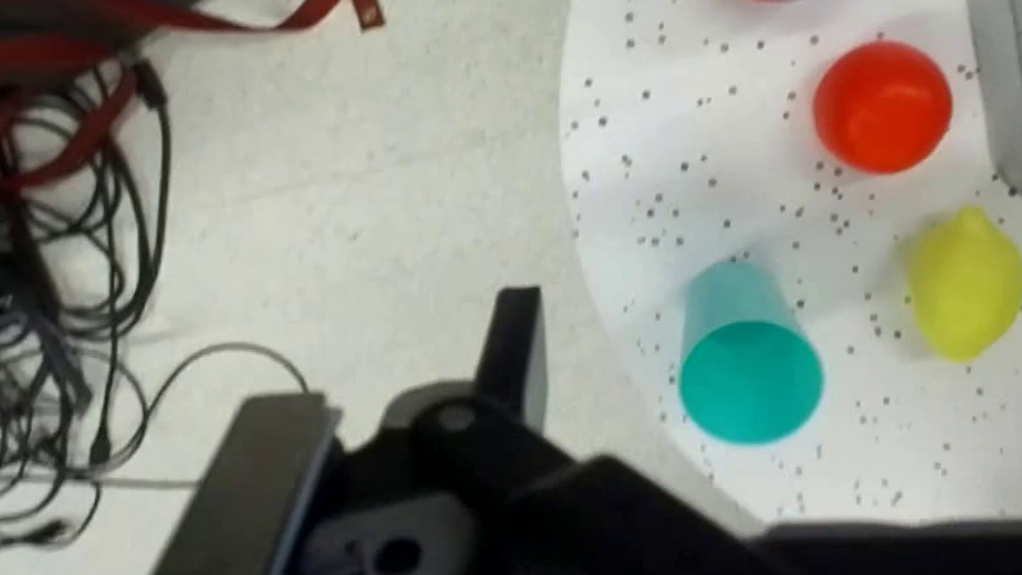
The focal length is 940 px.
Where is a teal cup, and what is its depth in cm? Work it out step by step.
Pixel: (749, 381)
Endpoints: (683, 352), (814, 352)
Size in the image = 814 - 683 = 131 px
Real size: about 4.2 cm
Distance = focal length * real size / size in the image = 940 * 4.2 / 131 = 30.1 cm
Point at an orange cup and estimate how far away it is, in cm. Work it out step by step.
Pixel: (885, 93)
Endpoints: (842, 161), (923, 54)
Size in the image = sqrt((923 - 842)^2 + (161 - 54)^2) = 134 px
Real size: about 4.5 cm
Distance = focal length * real size / size in the image = 940 * 4.5 / 134 = 31.6 cm
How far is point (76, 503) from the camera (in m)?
1.090
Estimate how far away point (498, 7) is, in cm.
90.0
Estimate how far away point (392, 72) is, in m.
0.924
